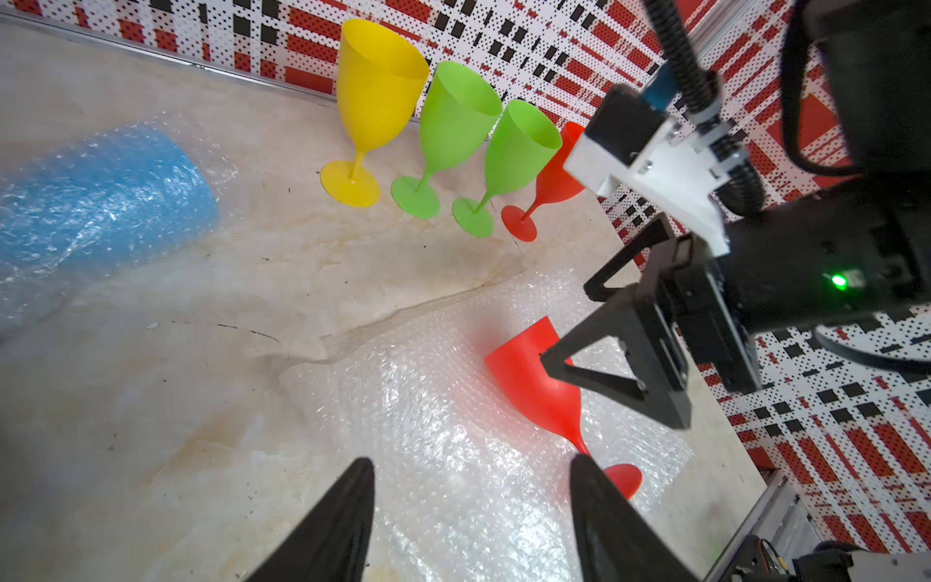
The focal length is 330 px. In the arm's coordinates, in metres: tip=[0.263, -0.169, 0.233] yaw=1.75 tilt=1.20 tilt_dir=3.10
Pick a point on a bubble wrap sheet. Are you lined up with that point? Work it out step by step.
Bubble wrap sheet: at (409, 405)
Spot straight below the gripper: (329, 529)
Error right in the image ≈ 0.050 m
Error up in the image ≈ 0.095 m
Image right, in the arm's axes = (cos(yaw), sin(yaw)) = (cos(1.75), sin(1.75)) = (-0.178, 0.984)
Image up, in the arm's axes = (-sin(yaw), cos(yaw)) = (-0.984, -0.178)
Move = error right × image right + error up × image up = 0.050 × (-0.178, 0.984) + 0.095 × (-0.984, -0.178) = (-0.102, 0.032) m
Goal = tip + move = (0.263, -0.169) + (-0.102, 0.032) = (0.161, -0.137) m
Distance to move = √((-0.102)² + 0.032²) = 0.107 m
Lined up (within 0.02 m)? 0.107 ≥ 0.02, so no
